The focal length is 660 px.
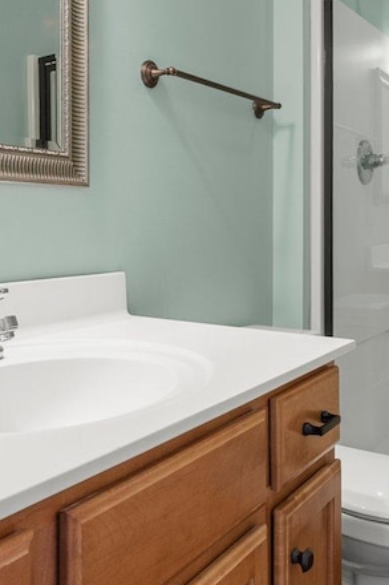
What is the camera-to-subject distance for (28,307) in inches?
47.5

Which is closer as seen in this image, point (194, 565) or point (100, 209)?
point (194, 565)

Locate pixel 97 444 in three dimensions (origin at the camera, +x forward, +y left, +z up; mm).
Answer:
(634, 92, -140)

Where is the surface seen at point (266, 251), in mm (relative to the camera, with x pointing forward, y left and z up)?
(2219, -232, 140)

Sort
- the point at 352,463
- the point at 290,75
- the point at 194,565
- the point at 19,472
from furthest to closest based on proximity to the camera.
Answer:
the point at 290,75 → the point at 352,463 → the point at 194,565 → the point at 19,472

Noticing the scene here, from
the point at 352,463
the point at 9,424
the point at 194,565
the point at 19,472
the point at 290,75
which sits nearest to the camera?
the point at 19,472

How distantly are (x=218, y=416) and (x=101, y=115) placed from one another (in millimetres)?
820

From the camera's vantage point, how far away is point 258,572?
96 centimetres

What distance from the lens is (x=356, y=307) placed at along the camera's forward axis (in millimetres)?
2372

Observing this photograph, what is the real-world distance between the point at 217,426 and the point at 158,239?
84 centimetres

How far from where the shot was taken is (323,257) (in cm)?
229

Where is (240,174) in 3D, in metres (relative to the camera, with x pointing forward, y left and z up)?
(2.02, -0.14, 0.36)

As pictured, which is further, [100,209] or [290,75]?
[290,75]

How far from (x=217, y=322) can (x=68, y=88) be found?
0.85 meters

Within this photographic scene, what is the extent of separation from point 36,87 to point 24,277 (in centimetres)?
37

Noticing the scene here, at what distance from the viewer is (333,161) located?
7.47 ft

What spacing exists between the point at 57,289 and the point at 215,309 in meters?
0.70

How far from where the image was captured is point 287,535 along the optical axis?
40.7 inches

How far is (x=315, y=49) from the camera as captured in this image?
2.20 metres

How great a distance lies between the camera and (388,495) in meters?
1.59

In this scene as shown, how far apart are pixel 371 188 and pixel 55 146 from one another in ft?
4.56

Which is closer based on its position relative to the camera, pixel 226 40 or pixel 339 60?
pixel 226 40

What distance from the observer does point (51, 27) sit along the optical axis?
124 cm
